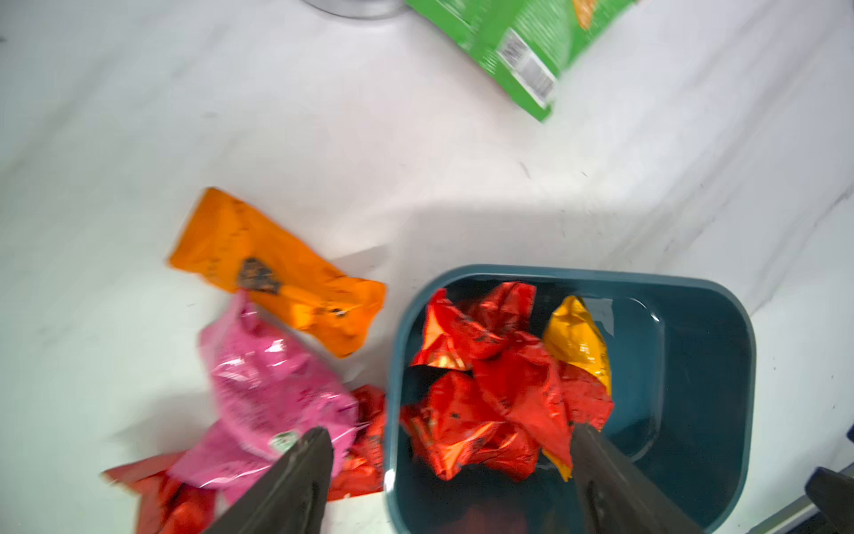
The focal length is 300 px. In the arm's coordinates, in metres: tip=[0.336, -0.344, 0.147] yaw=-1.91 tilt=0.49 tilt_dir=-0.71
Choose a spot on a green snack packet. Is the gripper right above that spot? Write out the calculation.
Green snack packet: pixel (523, 39)
Spot straight below the gripper: (406, 354)
Gap right in the image: about 0.072 m
Gap up in the image: about 0.179 m
Image right, in the arm's axes = (cos(yaw), sin(yaw)) = (cos(-1.91), sin(-1.91)) = (-0.333, -0.943)
Image up, in the arm's axes = (-sin(yaw), cos(yaw)) = (0.943, -0.333)
Move = gap right * image right + gap up * image up = 0.072 * (-0.333, -0.943) + 0.179 * (0.943, -0.333) = (0.145, -0.128) m
Target = tip + move = (0.336, -0.344) + (0.145, -0.128) = (0.481, -0.472) m
Distance to move = sqrt(0.145^2 + (-0.128)^2) = 0.193 m
Lined up (within 0.02 m)? 0.193 >= 0.02, so no
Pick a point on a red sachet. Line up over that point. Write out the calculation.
Red sachet: pixel (360, 477)
Spot straight below the gripper: (406, 354)
Gap right in the image: about -0.027 m
Gap up in the image: about -0.076 m
Image right, in the arm's axes = (cos(yaw), sin(yaw)) = (cos(-1.91), sin(-1.91)) = (-0.333, -0.943)
Image up, in the arm's axes = (-sin(yaw), cos(yaw)) = (0.943, -0.333)
Move = gap right * image right + gap up * image up = -0.027 * (-0.333, -0.943) + (-0.076) * (0.943, -0.333) = (-0.063, 0.051) m
Target = tip + move = (0.336, -0.344) + (-0.063, 0.051) = (0.273, -0.293) m
Distance to move = sqrt((-0.063)^2 + 0.051^2) = 0.081 m
Lined up already (within 0.02 m)? 0.081 >= 0.02, so no
